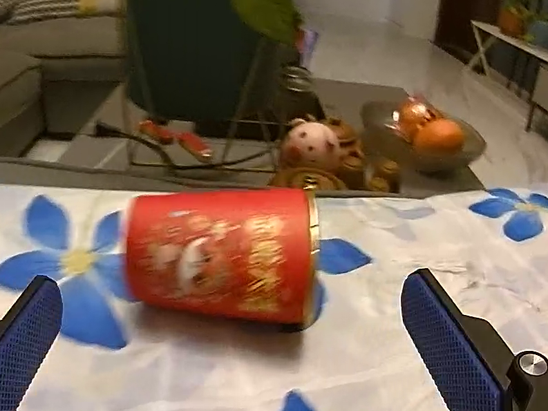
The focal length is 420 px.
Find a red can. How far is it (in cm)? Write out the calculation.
Position in the image: (231, 253)
Edge pixels: (126, 244), (317, 258)
Size in pixels = sqrt((317 - 126)^2 + (258 - 244)^2) = 192 px
True size: about 8.1 cm
Distance = focal length * true size / size in pixels = 420 * 8.1 / 192 = 17.7 cm
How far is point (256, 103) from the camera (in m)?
0.404
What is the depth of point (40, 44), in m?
1.314
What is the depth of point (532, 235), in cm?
23.9
